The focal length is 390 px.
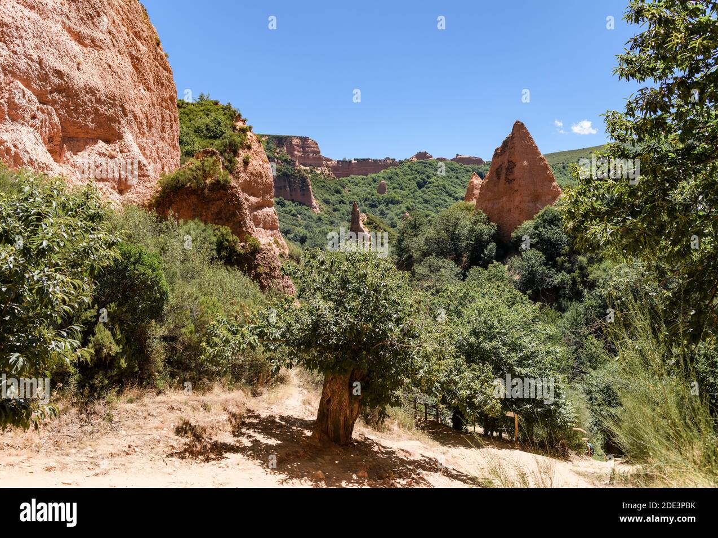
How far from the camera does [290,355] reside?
811 centimetres

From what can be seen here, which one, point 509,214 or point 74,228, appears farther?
point 509,214

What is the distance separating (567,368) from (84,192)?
2236 cm

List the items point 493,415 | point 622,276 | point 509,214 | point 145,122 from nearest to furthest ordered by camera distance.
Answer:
point 493,415 < point 145,122 < point 622,276 < point 509,214

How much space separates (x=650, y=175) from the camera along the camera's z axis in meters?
5.37

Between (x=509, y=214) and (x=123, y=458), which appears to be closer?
(x=123, y=458)

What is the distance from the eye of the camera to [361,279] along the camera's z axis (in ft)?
27.7

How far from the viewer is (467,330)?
46.6 ft

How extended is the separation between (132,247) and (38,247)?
6135 millimetres

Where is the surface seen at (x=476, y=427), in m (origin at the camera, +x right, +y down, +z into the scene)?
(5.02, 6.78, 16.49)

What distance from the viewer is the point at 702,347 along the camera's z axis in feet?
25.3

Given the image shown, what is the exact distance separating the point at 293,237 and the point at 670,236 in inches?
2403

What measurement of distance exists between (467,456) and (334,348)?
20.5ft

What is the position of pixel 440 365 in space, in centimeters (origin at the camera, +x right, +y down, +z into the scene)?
(182, 216, 863)

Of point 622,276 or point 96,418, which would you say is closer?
point 96,418

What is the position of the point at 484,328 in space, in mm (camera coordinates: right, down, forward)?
(4643, 2216, 14290)

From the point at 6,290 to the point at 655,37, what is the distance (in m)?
8.45

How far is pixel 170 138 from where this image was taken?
717 inches

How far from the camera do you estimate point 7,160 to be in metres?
10.5

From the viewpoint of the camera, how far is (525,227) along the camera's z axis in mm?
35177

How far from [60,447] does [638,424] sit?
28.3 feet

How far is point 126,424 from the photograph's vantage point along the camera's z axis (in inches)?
313

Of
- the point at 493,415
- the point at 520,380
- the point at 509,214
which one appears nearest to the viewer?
the point at 493,415
